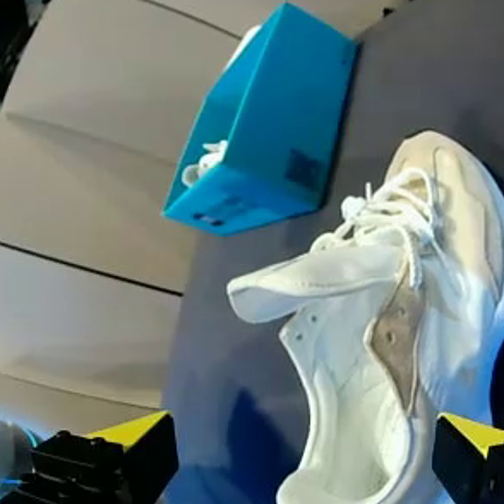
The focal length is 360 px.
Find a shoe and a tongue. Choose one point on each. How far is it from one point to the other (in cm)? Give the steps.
Shoe: at (407, 299), depth ~ 17.0 cm
Tongue: at (270, 294), depth ~ 16.4 cm
Gap in the image plane ~ 6.5 cm
Depth gap = 17.0 - 16.4 = 0.6 cm
Straight-line distance = sqrt(gap in the image plane**2 + depth gap**2) = sqrt(6.5**2 + 0.6**2) = 6.5 cm
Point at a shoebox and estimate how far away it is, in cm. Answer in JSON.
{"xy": [273, 105], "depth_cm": 40.4}
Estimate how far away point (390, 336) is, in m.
0.163
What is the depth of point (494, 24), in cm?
26.0
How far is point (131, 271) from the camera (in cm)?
153.1
